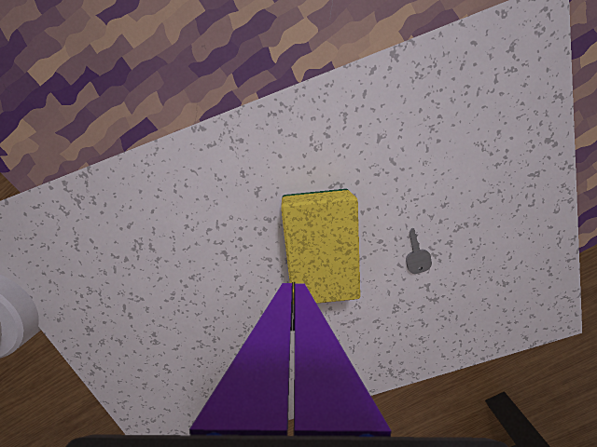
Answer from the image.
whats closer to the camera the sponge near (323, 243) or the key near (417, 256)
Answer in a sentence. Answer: Of the sponge near (323, 243) and the key near (417, 256), the lower depth value goes to the sponge.
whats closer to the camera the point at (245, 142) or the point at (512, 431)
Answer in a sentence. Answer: Of the point at (245, 142) and the point at (512, 431), the lower depth value goes to the point at (245, 142).
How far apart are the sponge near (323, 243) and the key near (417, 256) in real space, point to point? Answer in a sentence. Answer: Measured in 3D, the distance from the sponge near (323, 243) to the key near (417, 256) is 10.5 centimetres.
